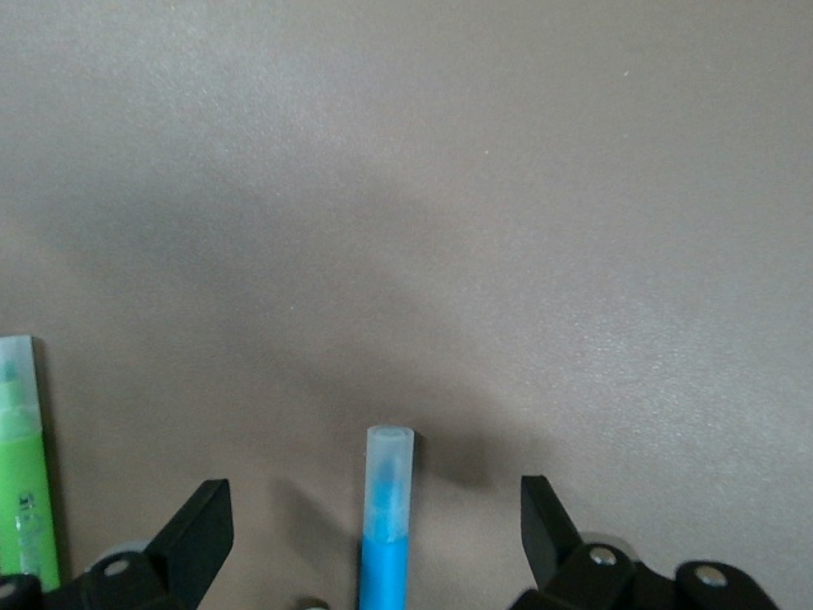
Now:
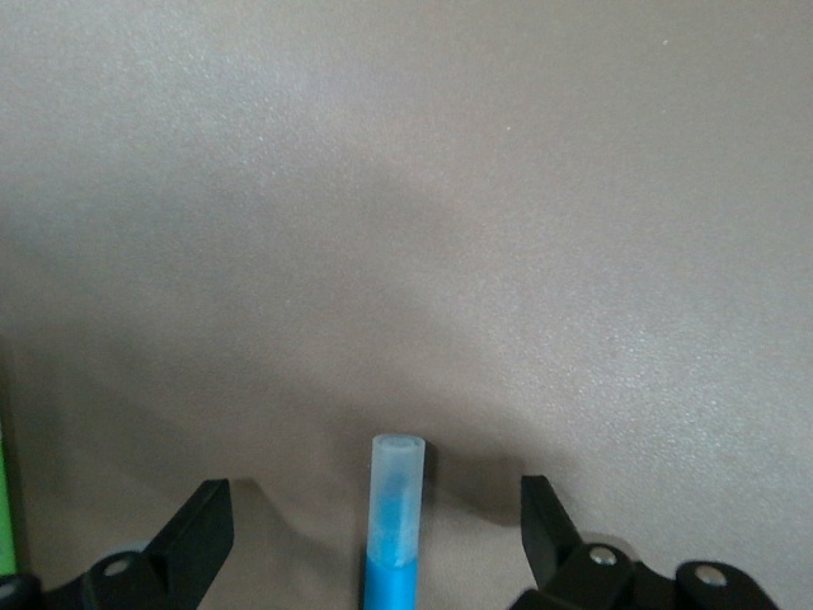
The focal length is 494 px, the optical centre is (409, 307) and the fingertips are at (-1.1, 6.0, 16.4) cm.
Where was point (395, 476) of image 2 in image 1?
[387, 463]
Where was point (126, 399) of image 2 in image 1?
[149, 396]
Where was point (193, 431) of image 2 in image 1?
[208, 424]
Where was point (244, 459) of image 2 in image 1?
[253, 449]
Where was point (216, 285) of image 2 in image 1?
[228, 293]
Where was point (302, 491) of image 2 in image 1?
[305, 476]
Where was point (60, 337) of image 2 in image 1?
[91, 340]
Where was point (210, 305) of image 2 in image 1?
[223, 311]
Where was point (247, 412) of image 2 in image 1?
[256, 406]
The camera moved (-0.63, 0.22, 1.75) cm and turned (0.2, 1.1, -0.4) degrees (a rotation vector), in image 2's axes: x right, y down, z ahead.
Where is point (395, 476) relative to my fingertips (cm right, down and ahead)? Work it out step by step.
Match in image 1: (387, 463)
Lens distortion: small
Corrected for the turn = (387, 463) rotated by (-0.2, -1.1, 0.4) degrees = (376, 465)
Shift in x = 376 - 395 = -19 px
Pixels from centre = 376 - 409 = -33 px
Depth = (focal length * move right - pixels from centre * move ahead) / shift = (494 * (-0.63) - (-33) * 1.75) / (-19) = (-311.22 - (-57.75)) / (-19) = -253.47 / (-19) = 13.3 cm
Right of the camera = (x - centre x) * depth / focal length = (395 - 409) * 13.3 / 494 = -0.4 cm
Down from the camera = (y - centre y) * depth / focal length = (476 - 307) * 13.3 / 494 = 4.6 cm
Offset = (right, down, depth) - fingertips = (-0.4, 4.6, 13.3) - (-1.1, 6.0, 16.4) = (0.7, -1.4, -3.1) cm
Between the fingers? maybe
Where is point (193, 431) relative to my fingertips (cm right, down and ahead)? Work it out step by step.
Match in image 1: (208, 424)
Lens distortion: small
Corrected for the turn = (208, 424) rotated by (-0.2, -1.1, 0.4) degrees = (196, 425)
Shift in y = 425 - 431 = -6 px, too small to triangulate
Depth: about 14.9 cm
Right of the camera = (x - centre x) * depth / focal length = (193 - 409) * 14.9 / 494 = -6.5 cm
Down from the camera = (y - centre y) * depth / focal length = (431 - 307) * 14.9 / 494 = 3.7 cm
Offset = (right, down, depth) - fingertips = (-6.5, 3.7, 14.9) - (-1.1, 6.0, 16.4) = (-5.4, -2.3, -1.5) cm
Between the fingers? no
